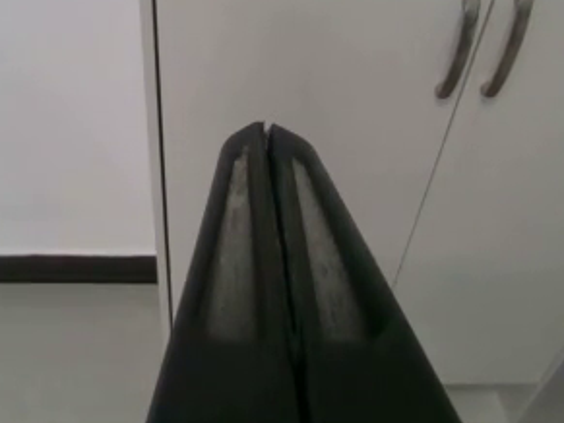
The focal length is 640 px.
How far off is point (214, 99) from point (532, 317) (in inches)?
21.70

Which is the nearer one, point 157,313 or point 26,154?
point 26,154

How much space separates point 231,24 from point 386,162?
8.65 inches

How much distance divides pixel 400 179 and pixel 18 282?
83.0 centimetres

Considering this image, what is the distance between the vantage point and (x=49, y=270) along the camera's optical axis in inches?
45.69

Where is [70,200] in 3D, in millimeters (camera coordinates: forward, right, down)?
(1040, -361, -17)

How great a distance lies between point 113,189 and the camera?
40.60 inches

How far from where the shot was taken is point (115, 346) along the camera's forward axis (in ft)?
3.672

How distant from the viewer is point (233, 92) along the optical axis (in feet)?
1.772

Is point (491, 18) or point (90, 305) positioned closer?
point (491, 18)

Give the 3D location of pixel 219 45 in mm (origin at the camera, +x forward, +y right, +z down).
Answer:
(503, -52, -134)

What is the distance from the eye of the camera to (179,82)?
524 millimetres

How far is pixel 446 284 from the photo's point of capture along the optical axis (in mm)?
794

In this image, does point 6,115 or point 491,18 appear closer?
point 491,18

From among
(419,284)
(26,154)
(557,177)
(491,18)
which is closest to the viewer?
(491,18)

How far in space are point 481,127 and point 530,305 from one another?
0.334 metres

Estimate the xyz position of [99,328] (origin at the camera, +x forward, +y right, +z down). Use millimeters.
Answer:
(1135, -335, 214)

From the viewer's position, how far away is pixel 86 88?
0.877 m

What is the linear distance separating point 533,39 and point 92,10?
53.3 centimetres

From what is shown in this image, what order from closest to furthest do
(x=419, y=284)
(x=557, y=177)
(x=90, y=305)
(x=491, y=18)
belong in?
(x=491, y=18), (x=557, y=177), (x=419, y=284), (x=90, y=305)

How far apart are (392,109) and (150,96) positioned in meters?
0.218

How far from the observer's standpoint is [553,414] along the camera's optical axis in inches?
44.83

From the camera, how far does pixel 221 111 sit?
21.82 inches
